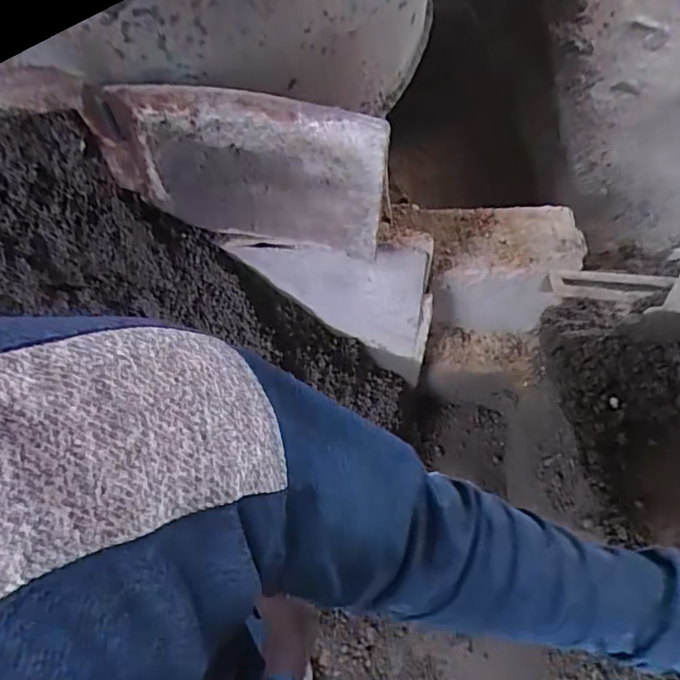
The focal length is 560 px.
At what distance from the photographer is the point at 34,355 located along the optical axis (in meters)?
0.183

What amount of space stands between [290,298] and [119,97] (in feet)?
1.540

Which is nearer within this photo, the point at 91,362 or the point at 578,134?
the point at 91,362

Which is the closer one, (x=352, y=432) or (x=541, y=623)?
(x=352, y=432)

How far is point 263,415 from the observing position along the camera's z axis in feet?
0.745

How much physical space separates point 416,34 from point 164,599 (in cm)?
113.4

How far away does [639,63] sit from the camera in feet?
5.681

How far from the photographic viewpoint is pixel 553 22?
5.452ft

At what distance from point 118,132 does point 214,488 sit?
743 millimetres

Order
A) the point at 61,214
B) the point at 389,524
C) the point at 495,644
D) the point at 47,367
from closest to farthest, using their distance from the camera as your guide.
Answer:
the point at 47,367 < the point at 389,524 < the point at 61,214 < the point at 495,644

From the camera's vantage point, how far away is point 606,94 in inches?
62.57

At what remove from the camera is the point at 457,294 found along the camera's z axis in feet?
3.908

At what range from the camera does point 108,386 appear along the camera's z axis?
185mm

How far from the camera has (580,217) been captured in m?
1.594

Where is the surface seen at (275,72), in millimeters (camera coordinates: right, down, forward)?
(-92, -380, 801)

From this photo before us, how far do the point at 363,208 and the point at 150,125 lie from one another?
0.322m

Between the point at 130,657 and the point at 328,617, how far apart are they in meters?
1.125

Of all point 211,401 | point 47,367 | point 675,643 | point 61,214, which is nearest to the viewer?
point 47,367

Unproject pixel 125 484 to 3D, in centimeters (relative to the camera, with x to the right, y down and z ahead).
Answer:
(-6.8, 4.6, 17.8)

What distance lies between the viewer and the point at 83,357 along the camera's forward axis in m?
0.188

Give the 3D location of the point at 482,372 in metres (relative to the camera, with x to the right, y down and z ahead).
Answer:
(0.330, 0.076, 1.305)

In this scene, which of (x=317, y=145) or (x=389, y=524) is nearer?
(x=389, y=524)

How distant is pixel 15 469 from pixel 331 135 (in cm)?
65.3
